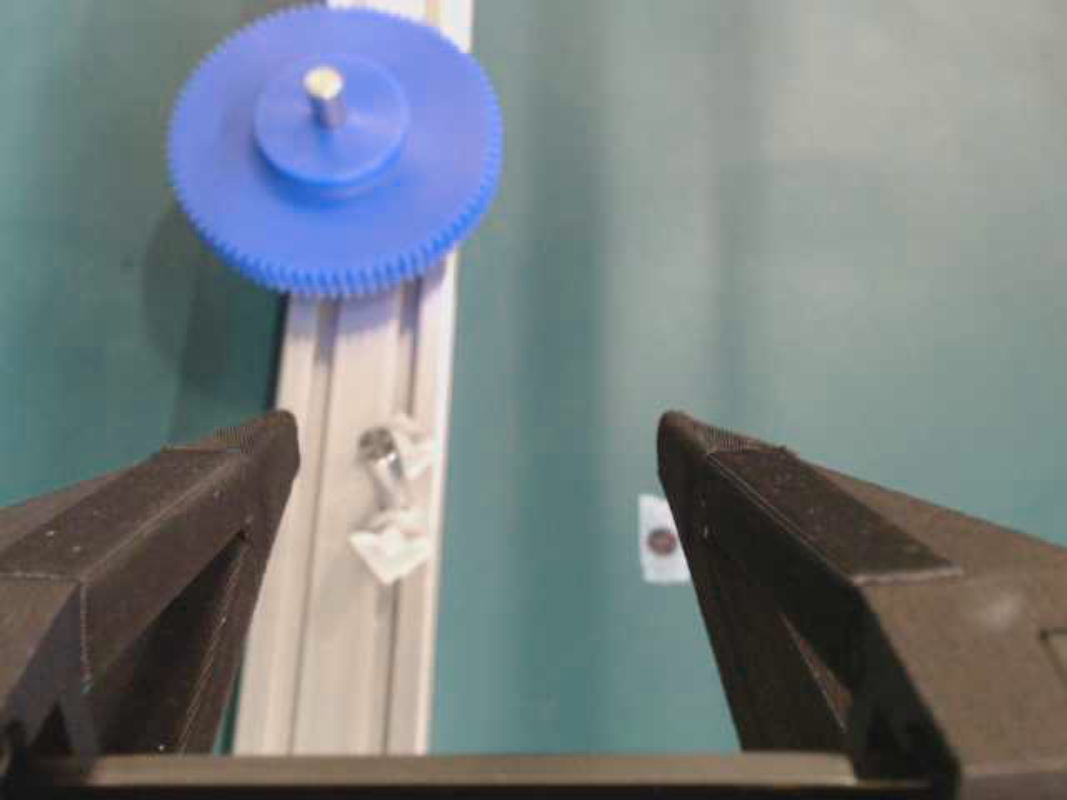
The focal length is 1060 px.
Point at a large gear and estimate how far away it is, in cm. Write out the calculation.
Position in the image: (324, 207)
Edges: (168, 139), (499, 166)
Apparent size = √((499 - 168)² + (166 - 139)²) = 332 px
Physical size ≈ 11.8 cm
Distance from the camera = focal length × physical size / apparent size = 1060 × 11.8 / 332 = 37.7 cm
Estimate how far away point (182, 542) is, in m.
0.118
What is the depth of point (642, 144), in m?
0.440
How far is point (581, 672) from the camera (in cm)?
35.5
